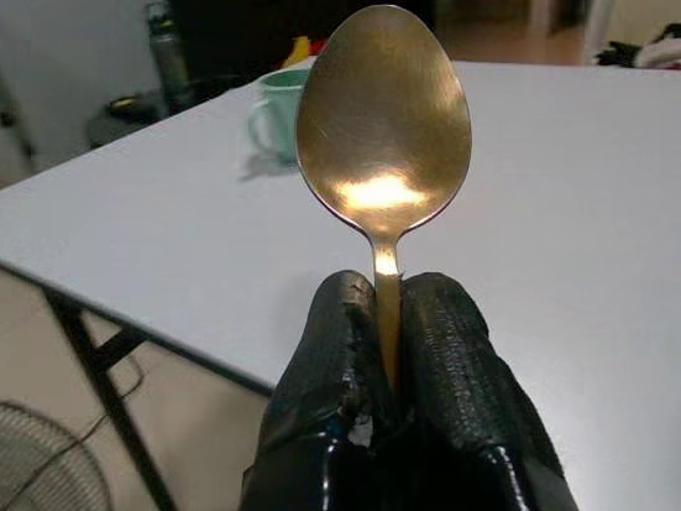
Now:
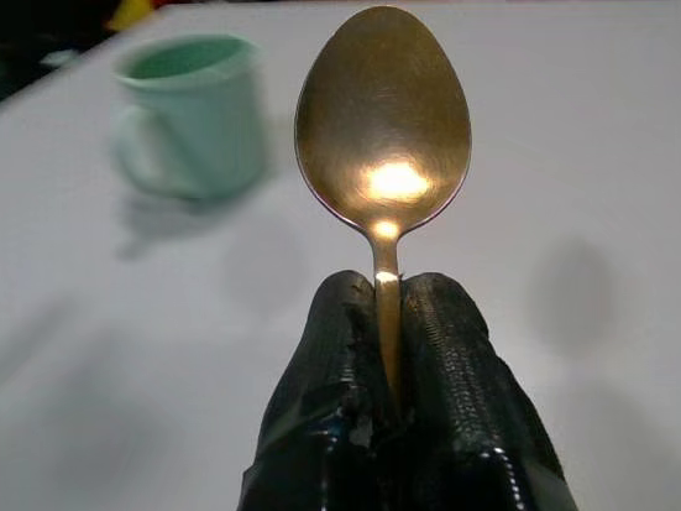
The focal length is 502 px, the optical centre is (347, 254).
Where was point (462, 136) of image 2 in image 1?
on the gripper
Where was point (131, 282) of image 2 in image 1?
[245, 191]
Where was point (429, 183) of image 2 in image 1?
moved
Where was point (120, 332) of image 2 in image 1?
[233, 210]
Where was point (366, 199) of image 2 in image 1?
moved
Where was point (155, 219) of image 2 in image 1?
[267, 166]
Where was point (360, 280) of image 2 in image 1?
on the gripper
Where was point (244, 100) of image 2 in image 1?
hidden
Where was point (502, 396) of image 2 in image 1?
on the gripper
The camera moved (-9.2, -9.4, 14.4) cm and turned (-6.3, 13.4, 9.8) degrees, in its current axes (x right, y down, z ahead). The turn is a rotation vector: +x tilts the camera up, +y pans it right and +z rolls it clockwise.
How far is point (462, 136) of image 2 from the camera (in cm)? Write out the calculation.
Same point in image 1: it moves with the camera, so can't triangulate
Depth by eye: about 12.4 cm
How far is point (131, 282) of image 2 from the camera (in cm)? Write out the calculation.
Same point in image 1: (245, 191)
Lens distortion: small
Corrected for the turn = (245, 191) rotated by (6.3, -13.4, -9.8) degrees = (96, 157)
Shift in y = 157 - 282 = -125 px
Pixels from centre = 157 - 254 = -97 px
Depth = (focal length * move down - pixels from centre * move ahead) / shift = (502 * (-9.4) - (-97) * 14.4) / (-125) = (-4718.8 - (-1396.8)) / (-125) = -3322 / (-125) = 26.6 cm
